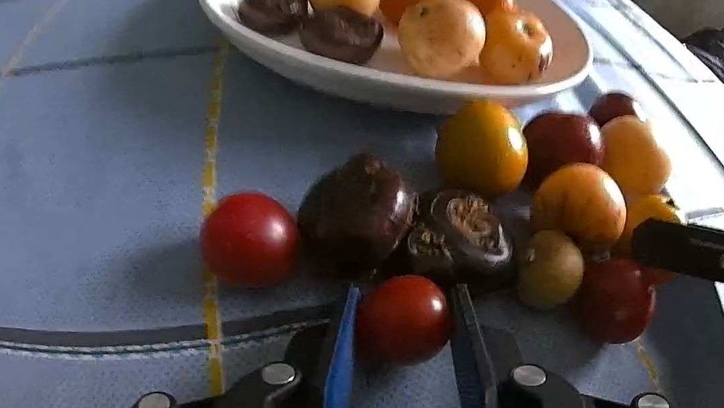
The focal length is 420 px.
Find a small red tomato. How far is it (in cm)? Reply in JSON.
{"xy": [403, 319], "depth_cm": 10.8}
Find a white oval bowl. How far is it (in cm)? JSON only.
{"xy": [228, 19], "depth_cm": 16.6}
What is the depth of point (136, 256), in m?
0.125
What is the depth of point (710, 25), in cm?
114.5
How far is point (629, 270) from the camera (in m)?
0.137
